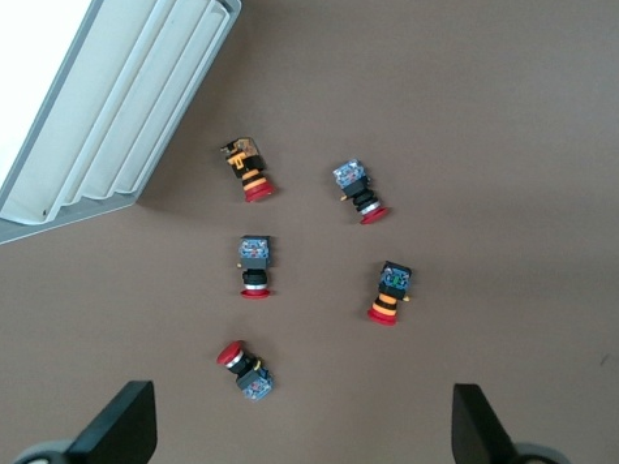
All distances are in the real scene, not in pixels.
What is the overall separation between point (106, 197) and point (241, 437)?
14.76 inches

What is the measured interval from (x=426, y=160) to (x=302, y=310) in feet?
0.825

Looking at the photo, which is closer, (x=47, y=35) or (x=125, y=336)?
(x=47, y=35)

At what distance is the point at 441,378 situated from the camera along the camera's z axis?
2.202 ft

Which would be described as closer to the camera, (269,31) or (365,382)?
(269,31)

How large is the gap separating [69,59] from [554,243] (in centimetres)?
56.6

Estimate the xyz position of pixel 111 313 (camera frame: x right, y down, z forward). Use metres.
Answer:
(-0.266, 0.110, 0.694)

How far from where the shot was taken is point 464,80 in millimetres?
601

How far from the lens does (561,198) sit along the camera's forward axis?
0.616m

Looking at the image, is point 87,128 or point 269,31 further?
point 269,31

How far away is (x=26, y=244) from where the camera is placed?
2.252 feet

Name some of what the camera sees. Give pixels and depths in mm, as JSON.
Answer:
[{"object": "red push-buttons", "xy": [252, 377], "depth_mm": 672}]

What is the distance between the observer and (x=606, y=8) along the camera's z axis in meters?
0.572

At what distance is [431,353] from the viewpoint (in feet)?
2.185

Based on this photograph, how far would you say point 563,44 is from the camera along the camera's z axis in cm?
58.4

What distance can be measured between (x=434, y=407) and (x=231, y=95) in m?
0.488

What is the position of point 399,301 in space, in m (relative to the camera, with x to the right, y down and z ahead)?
(0.118, 0.091, 0.656)

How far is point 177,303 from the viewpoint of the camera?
2.241ft
